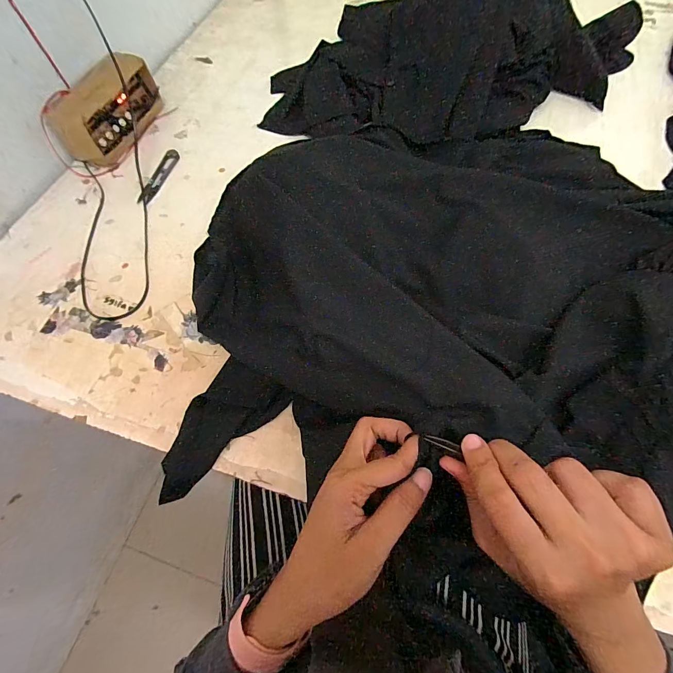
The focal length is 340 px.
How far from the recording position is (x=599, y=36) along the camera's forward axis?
1.877 feet

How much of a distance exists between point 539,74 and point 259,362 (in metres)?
0.64

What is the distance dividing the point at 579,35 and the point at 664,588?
0.78 m

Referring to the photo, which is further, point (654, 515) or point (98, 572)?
point (98, 572)

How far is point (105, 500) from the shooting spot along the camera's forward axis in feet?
2.91

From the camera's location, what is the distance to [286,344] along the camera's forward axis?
1.261 feet

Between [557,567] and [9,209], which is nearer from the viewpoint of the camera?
[557,567]

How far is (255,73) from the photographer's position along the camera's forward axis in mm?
654

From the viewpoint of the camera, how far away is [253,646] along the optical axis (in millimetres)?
221

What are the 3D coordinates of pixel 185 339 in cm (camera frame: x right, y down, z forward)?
(-19.1, 0.4, 42.8)

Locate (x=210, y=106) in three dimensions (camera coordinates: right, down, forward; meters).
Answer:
(-0.231, -0.421, 0.622)

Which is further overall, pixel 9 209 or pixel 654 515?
pixel 9 209

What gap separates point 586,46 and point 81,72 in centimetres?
83.1

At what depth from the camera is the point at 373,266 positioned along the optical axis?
39.3 centimetres

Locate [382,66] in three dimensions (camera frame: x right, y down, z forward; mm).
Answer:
(76, -451, 568)

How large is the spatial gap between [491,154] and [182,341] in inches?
19.52

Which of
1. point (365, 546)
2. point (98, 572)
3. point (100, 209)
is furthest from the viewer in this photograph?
point (98, 572)

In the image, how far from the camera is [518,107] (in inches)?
21.10

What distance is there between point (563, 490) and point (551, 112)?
0.64 m

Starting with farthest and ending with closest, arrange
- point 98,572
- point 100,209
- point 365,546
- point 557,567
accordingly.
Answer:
point 98,572 → point 100,209 → point 365,546 → point 557,567

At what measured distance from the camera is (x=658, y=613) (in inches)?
11.40

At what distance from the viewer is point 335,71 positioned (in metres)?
0.58

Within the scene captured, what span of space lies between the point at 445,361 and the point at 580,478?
175 mm
